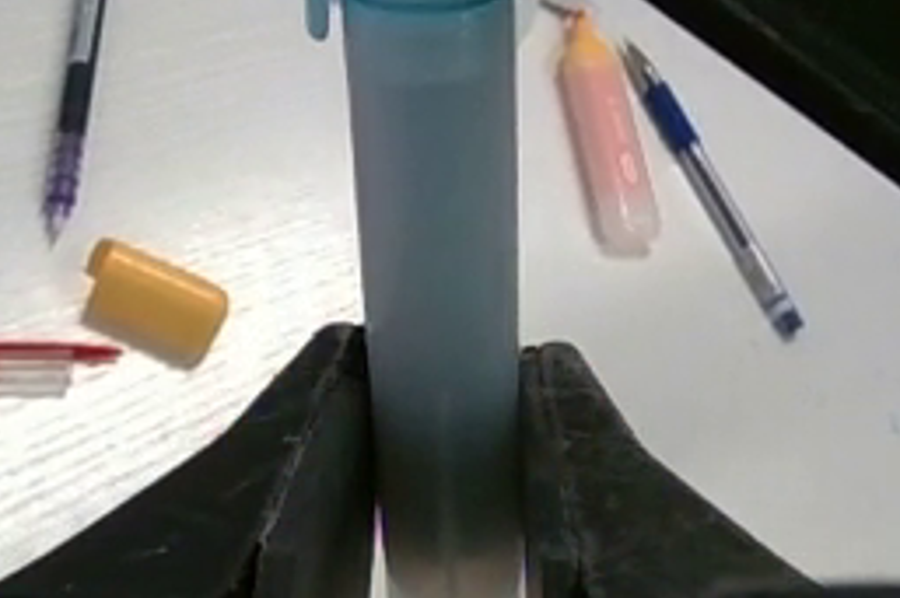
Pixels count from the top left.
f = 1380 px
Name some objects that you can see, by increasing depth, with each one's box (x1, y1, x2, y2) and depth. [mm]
- orange cylindrical cap: [84, 238, 231, 367]; 416 mm
- blue ballpoint pen: [620, 42, 802, 339]; 557 mm

